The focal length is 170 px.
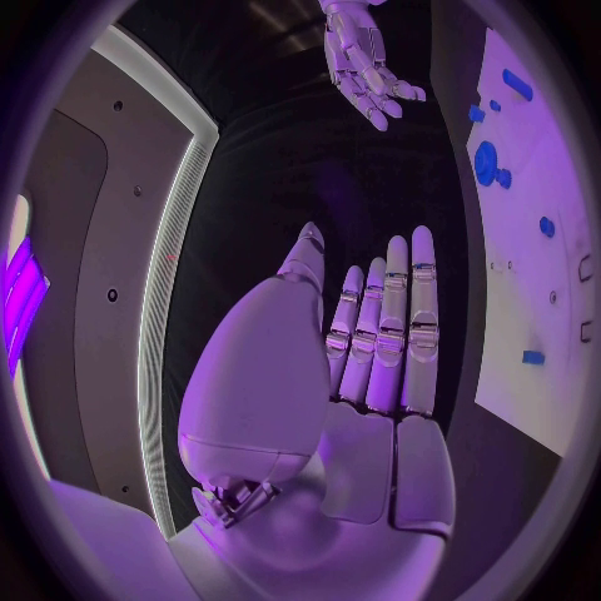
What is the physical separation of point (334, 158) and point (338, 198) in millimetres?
192

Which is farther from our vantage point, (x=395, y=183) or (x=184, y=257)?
(x=184, y=257)

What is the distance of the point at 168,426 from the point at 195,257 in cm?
122.3

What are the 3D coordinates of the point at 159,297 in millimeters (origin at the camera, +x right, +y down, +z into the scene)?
(-1201, -20, 1108)

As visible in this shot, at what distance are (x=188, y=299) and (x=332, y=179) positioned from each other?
1.10m

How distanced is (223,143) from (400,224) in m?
1.57

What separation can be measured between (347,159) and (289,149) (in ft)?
1.15

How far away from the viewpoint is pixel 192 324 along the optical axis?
98.8cm

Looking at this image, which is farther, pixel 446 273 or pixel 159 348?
pixel 159 348

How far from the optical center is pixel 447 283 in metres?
0.43

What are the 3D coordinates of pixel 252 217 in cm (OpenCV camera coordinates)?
(-27.5, -35.5, 84.0)

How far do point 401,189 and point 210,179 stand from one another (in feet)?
4.56

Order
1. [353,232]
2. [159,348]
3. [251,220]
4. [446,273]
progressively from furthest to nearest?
[159,348]
[251,220]
[353,232]
[446,273]

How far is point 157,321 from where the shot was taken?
110.0 centimetres

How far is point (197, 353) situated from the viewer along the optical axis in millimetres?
925

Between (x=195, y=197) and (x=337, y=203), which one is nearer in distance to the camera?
(x=337, y=203)

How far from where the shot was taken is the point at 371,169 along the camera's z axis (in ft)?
1.95

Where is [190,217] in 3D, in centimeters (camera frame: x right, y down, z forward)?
(-98.4, -58.0, 121.7)

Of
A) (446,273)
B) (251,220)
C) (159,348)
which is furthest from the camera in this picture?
(159,348)

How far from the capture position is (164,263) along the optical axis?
111.9 centimetres

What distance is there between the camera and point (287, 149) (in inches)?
31.66

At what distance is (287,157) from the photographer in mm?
794

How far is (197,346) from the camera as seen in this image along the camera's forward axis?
0.94 metres
